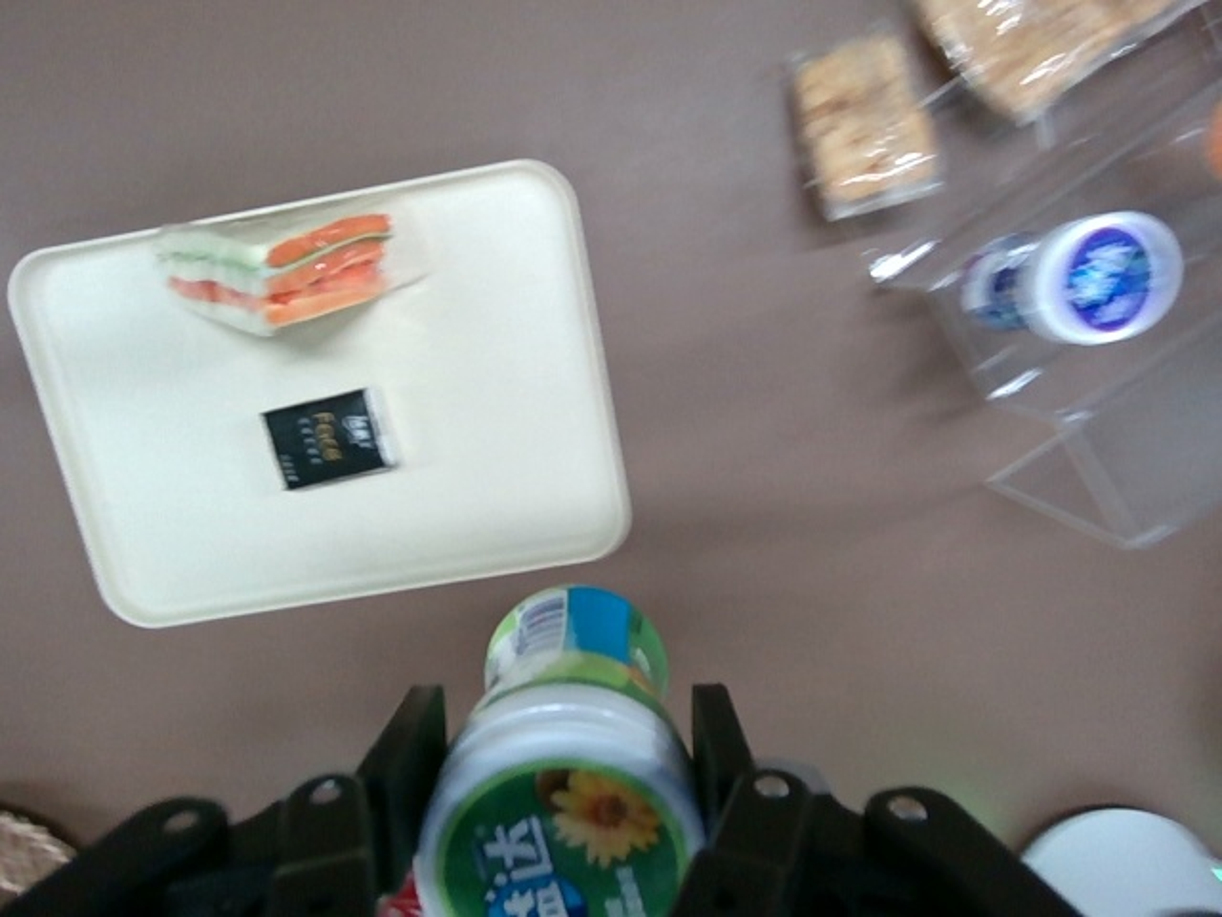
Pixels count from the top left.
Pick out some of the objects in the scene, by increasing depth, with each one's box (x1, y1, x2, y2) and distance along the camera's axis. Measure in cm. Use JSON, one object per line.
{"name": "white round object", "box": [414, 682, 705, 917], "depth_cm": 12.9}
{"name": "white round object", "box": [1018, 212, 1184, 346], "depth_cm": 31.3}
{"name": "wrapped sandwich", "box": [157, 199, 424, 334], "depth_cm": 38.5}
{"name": "small black packet", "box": [262, 390, 393, 489], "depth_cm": 47.8}
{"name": "white tray", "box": [10, 162, 630, 627], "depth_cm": 49.5}
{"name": "clear plastic container", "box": [895, 84, 1222, 546], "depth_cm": 49.8}

